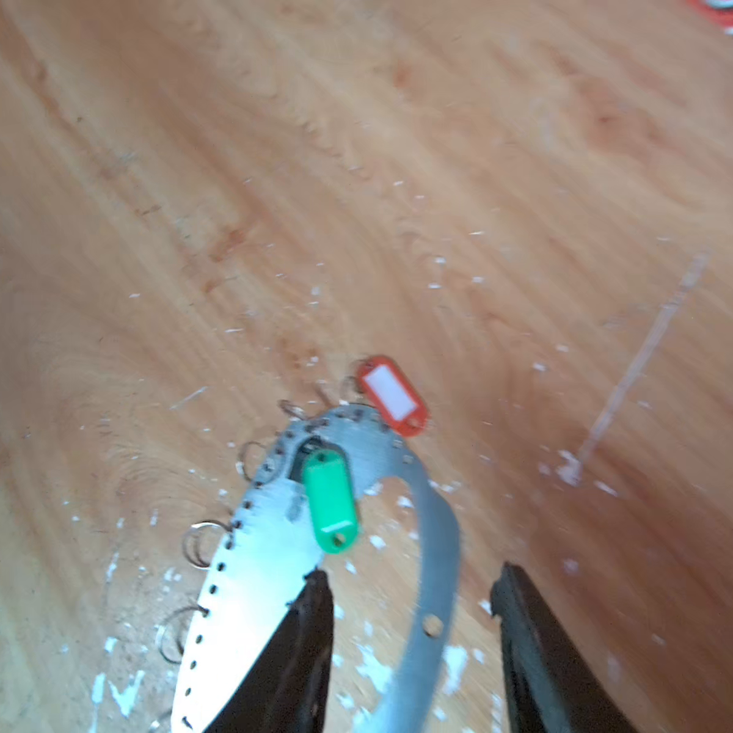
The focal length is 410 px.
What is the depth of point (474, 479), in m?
0.225
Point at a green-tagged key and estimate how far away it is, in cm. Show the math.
Position in the image: (324, 469)
Edge pixels: (309, 506), (353, 495)
Size in the image = √((353 - 309)² + (506 - 495)²) = 45 px
Actual size ≈ 2.3 cm
Distance = focal length × actual size / size in the image = 410 × 2.3 / 45 = 21.0 cm
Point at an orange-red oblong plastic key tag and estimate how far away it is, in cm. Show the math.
Position in the image: (380, 377)
Edge pixels: (366, 358), (419, 433)
Size in the image = √((419 - 366)² + (433 - 358)²) = 92 px
Actual size ≈ 5.2 cm
Distance = focal length × actual size / size in the image = 410 × 5.2 / 92 = 23.2 cm
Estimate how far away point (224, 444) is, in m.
0.227
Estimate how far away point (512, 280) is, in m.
0.266
